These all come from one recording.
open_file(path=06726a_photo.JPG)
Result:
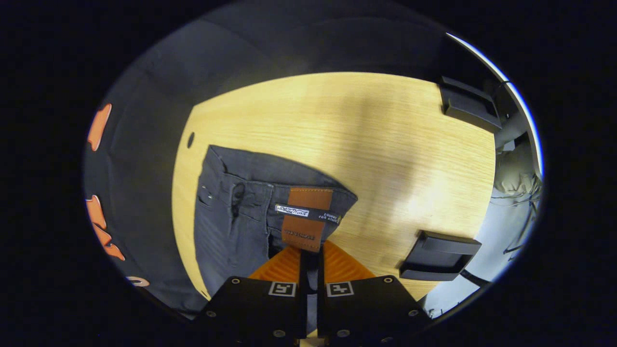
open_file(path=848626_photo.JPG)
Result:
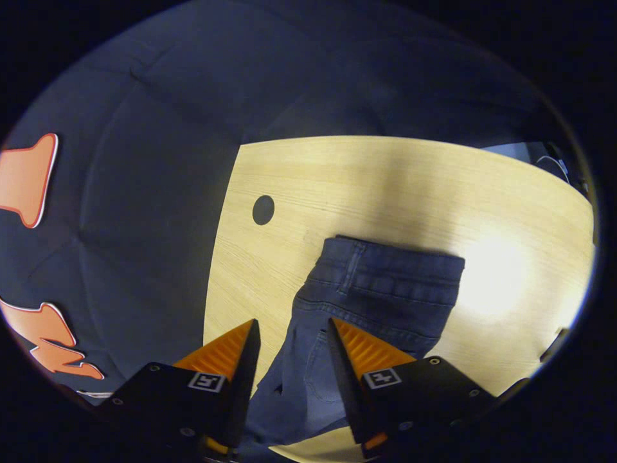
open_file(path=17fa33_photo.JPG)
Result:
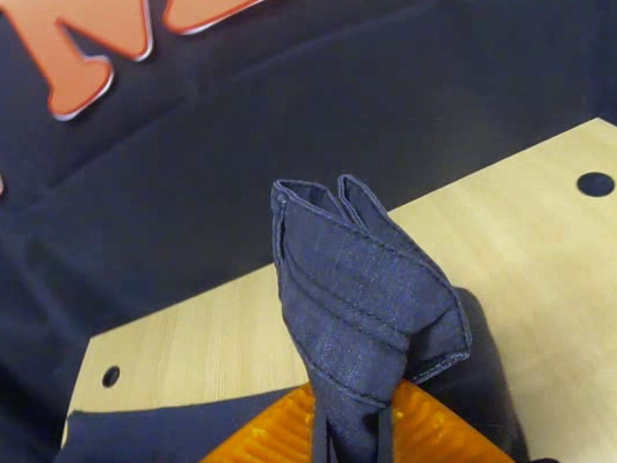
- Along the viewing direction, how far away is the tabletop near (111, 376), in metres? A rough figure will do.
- about 0.60 m
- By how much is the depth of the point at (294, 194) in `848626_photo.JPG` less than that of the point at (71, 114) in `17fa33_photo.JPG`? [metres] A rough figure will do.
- 0.07 m
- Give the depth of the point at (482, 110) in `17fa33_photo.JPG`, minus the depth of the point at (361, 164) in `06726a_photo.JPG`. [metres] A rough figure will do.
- 0.28 m
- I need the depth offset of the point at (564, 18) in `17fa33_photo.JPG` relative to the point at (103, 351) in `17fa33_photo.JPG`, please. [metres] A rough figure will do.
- about -0.36 m
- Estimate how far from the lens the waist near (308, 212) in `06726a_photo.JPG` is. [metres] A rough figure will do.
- about 0.12 m
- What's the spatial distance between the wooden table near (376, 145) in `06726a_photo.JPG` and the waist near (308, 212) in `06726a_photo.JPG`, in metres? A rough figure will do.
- about 0.11 m
